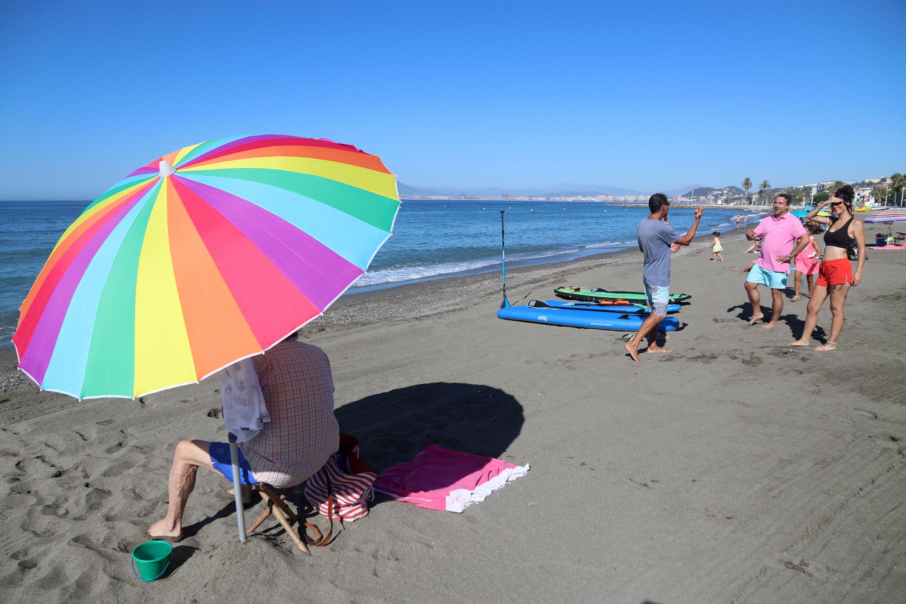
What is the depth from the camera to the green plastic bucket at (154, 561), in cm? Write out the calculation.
Opposite edges: (150, 540), (150, 581)
Real span across the line of sight ≈ 22.4 cm
Apparent span = 581 − 540 = 41 px
Focal length ≈ 520 px
Distance = focal length × real span / apparent span = 520 × 22.4 / 41 = 284.1 cm
